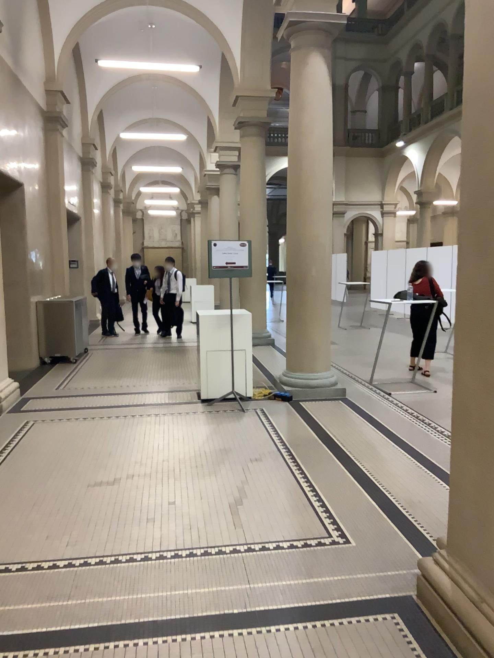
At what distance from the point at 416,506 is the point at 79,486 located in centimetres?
226

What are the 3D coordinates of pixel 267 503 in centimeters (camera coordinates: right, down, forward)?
(14, 117, 352)

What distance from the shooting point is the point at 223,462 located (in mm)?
4258

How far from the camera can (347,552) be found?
292 cm

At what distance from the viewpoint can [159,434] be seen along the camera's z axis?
195 inches

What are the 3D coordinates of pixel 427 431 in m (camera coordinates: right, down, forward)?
(1.61, 0.98, 4.87)

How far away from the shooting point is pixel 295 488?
148 inches

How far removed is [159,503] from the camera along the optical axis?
3.52m

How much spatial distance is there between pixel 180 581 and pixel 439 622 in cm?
120

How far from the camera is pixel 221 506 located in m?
3.48

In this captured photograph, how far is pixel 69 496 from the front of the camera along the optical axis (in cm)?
364

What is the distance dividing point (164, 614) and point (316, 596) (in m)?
0.70

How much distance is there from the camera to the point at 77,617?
7.93 feet

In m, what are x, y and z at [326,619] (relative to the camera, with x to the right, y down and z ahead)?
(0.36, 1.31, 2.41)

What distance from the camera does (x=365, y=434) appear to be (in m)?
4.86
